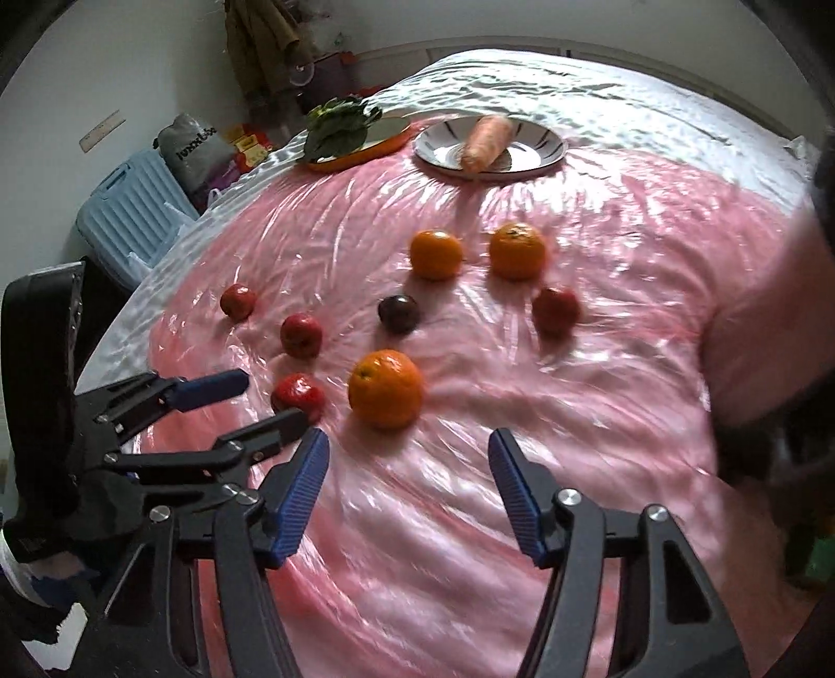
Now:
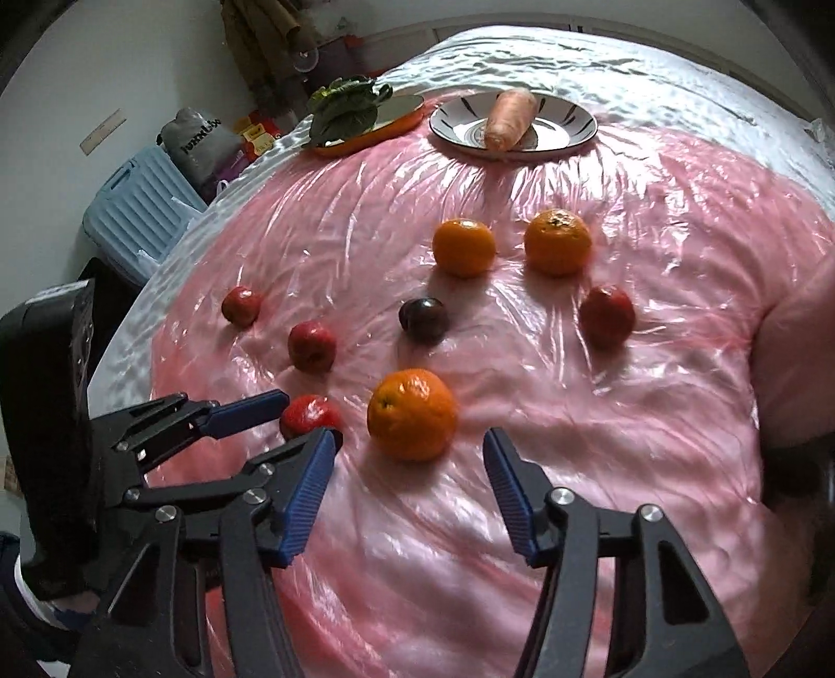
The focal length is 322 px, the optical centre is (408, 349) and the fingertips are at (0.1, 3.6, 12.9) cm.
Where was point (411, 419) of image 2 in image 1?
[385, 388]
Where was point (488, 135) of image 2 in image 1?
[464, 158]
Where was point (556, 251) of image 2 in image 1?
[514, 258]
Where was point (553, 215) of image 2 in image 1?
[513, 227]
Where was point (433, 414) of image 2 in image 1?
[402, 384]
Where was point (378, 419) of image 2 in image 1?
[356, 387]
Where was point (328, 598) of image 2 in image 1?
[307, 549]
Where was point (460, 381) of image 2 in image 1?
[428, 363]
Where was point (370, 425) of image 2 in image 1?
[350, 399]
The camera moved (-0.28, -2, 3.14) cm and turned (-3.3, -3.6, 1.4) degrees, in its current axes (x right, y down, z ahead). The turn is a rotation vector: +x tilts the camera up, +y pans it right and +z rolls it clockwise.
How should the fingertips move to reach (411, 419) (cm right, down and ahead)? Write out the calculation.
Match in image 1: (385, 388)
Lens distortion: small
Corrected for the turn = (385, 388) rotated by (3.3, 3.6, -1.4) degrees = (406, 370)
Shift in y = 370 - 419 = -49 px
Pixels from centre = 370 - 349 = 21 px
Depth = (focal length * move down - pixels from centre * move ahead) / shift = (322 * (-2) - 21 * 3.14) / (-49) = (-644 - 65.94) / (-49) = -709.94 / (-49) = 14.5 cm
Right of the camera = (x - centre x) * depth / focal length = (411 - 408) * 14.5 / 322 = 0.1 cm
Down from the camera = (y - centre y) * depth / focal length = (419 - 349) * 14.5 / 322 = 3.2 cm
From the fingertips = (right, down, depth) - fingertips = (0.1, 3.2, 14.5) - (0.1, 3.6, 12.9) = (0.0, -0.4, 1.6) cm
Between the fingers? no
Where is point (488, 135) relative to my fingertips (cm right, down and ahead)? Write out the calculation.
Match in image 1: (464, 158)
Lens distortion: too large to triangulate
Estimated depth ≈ 22.0 cm
Right of the camera ≈ 6.7 cm
Down from the camera ≈ -18.0 cm
From the fingertips = (right, down, depth) - fingertips = (6.7, -18.0, 22.0) - (0.1, 3.6, 12.9) = (6.6, -21.6, 9.1) cm
Between the fingers? no
